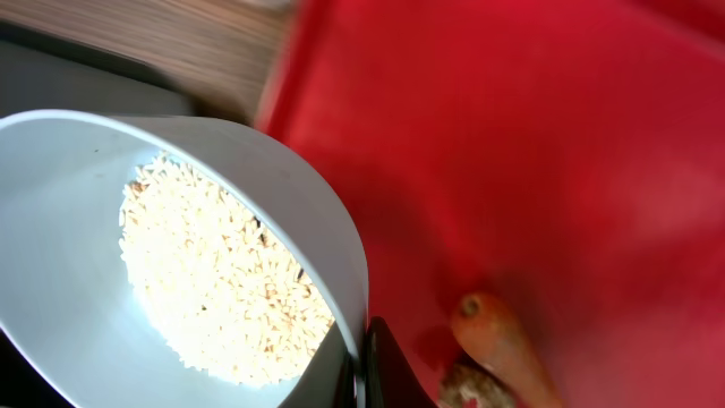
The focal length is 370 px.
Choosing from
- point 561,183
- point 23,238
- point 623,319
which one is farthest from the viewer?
point 623,319

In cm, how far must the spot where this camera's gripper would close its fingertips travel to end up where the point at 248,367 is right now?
6.0

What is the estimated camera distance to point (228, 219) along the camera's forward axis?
11.7 centimetres

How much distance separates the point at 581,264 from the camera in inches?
9.18

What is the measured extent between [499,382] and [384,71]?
195 millimetres

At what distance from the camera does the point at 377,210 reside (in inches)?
8.55

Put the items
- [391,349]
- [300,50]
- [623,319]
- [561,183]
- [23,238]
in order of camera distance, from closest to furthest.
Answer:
[391,349], [23,238], [300,50], [561,183], [623,319]

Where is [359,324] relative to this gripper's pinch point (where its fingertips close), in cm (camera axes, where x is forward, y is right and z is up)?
(-1.1, 0.0, 0.7)

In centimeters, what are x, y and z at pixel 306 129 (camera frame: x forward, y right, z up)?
(20.5, -3.2, 4.2)

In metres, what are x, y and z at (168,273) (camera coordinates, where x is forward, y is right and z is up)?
(0.127, -0.068, -0.024)

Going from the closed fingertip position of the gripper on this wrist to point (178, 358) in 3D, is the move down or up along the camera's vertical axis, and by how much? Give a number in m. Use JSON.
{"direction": "down", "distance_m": 0.023}

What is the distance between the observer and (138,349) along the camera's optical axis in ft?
0.425

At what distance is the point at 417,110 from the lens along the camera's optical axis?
207 millimetres

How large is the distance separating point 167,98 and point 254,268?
0.129m

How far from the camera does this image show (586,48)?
0.671 ft

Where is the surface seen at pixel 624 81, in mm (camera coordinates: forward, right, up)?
(210, 151, 72)

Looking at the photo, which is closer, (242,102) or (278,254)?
(278,254)

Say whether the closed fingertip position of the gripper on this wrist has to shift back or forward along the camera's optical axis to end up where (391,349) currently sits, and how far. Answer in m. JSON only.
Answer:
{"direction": "back", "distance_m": 0.023}

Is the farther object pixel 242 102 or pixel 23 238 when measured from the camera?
pixel 242 102

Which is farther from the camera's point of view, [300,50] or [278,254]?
[300,50]

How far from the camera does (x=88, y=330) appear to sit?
0.396 ft

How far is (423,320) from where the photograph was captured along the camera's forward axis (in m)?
0.235

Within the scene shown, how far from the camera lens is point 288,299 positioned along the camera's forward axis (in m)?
0.122

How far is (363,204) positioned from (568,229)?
0.423ft

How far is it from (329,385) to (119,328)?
0.105m

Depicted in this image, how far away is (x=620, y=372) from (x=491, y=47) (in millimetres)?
236

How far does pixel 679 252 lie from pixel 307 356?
0.250 metres
